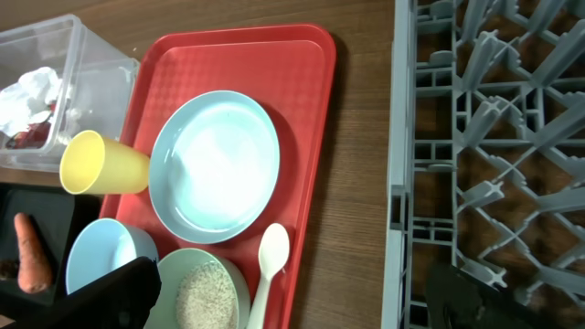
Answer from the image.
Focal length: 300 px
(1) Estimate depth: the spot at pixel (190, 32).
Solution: Looks like 41.5 centimeters.
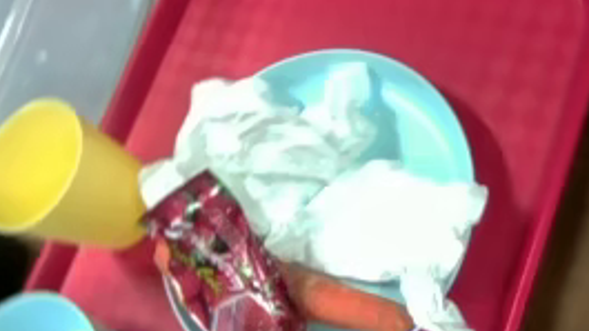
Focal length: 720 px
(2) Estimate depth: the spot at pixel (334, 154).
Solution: Looks like 36.1 centimeters.
